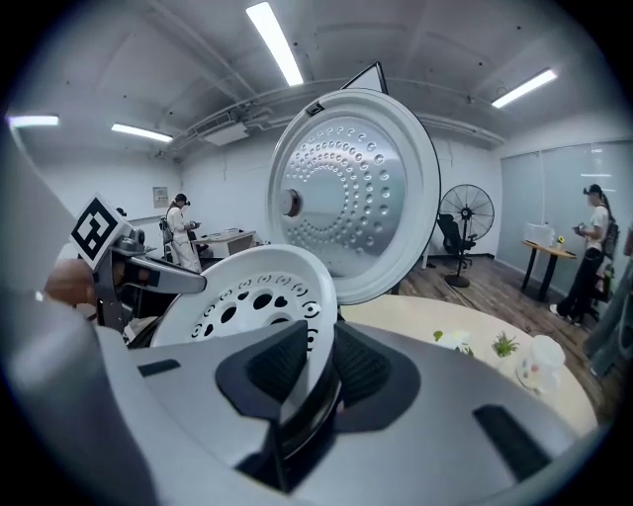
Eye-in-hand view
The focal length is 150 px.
- Can you tell if the surface at [449, 233] is closer to the camera than the surface at [303, 218]?
a: No
b: Yes
- a
- Identify the one closer to the camera: the surface at [288, 120] or the surface at [279, 127].
a: the surface at [279, 127]
b: the surface at [288, 120]
- b
- depth check: the surface at [242, 217] vs the surface at [423, 270], which is farther
a: the surface at [242, 217]
b: the surface at [423, 270]
- a
- What's the camera depth reading for the surface at [453, 184]?
a: 1.43 meters
b: 2.33 meters
c: 3.81 meters
- b
